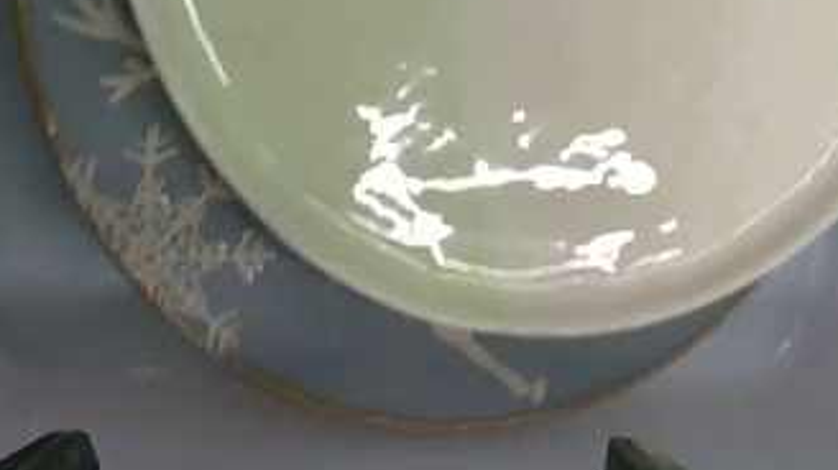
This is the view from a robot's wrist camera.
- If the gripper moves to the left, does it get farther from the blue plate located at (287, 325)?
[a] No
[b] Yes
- [a] No
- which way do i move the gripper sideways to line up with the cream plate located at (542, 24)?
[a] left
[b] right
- [b] right
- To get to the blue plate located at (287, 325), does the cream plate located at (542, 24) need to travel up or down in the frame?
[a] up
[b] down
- [b] down
